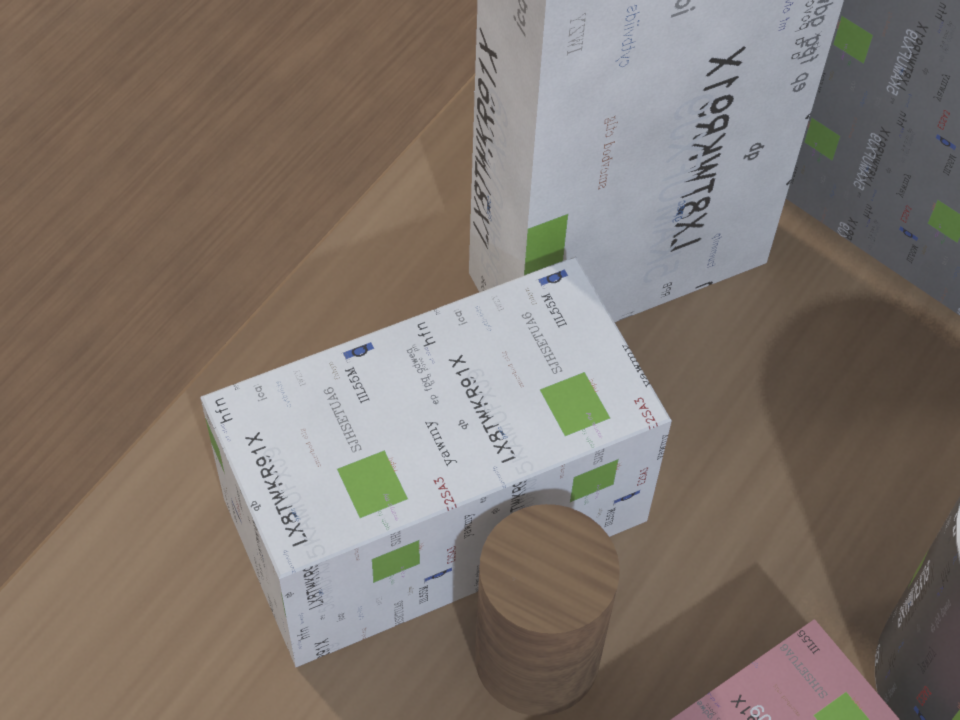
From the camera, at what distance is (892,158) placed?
1.967 feet

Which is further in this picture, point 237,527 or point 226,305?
point 226,305

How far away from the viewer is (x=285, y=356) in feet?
2.028

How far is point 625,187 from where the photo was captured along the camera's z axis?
21.83 inches

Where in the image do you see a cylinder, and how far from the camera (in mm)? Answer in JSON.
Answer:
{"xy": [544, 608], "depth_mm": 498}

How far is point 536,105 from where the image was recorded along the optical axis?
0.498 metres

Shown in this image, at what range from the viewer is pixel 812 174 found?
2.086 feet

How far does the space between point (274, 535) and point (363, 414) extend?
47 millimetres

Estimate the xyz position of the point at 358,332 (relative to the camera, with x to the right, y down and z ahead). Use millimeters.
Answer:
(-43, -10, 624)

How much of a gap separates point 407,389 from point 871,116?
0.619ft

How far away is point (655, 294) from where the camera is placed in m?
0.624

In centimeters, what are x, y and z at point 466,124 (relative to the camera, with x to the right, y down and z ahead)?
(-0.5, -9.0, 67.2)

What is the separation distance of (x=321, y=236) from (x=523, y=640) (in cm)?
96.0

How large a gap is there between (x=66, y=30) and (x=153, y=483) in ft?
3.392

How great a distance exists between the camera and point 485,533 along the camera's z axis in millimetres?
537

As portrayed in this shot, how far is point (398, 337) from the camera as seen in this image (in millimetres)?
540

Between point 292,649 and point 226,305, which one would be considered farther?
point 226,305

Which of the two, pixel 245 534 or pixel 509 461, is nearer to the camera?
pixel 509 461
